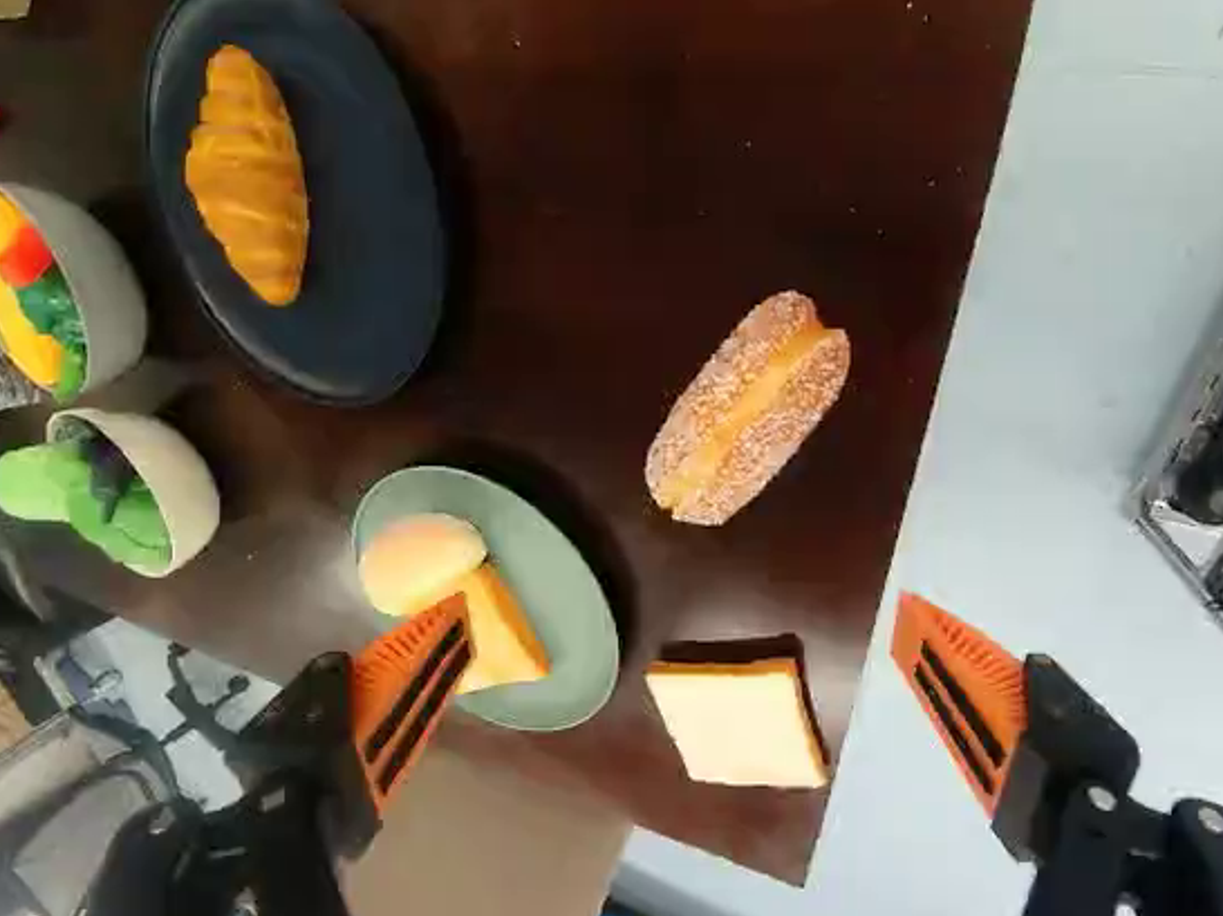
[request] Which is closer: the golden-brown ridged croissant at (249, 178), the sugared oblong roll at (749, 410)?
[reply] the sugared oblong roll
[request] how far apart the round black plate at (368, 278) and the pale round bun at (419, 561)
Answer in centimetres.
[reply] 19.0 centimetres
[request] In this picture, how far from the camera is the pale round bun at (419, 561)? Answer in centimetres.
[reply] 37.4 centimetres
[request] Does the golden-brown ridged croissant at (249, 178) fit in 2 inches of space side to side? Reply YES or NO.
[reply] NO
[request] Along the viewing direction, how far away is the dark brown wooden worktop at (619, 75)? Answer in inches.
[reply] 10.1 inches
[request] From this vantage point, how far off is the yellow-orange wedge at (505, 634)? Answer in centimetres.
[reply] 42.2 centimetres
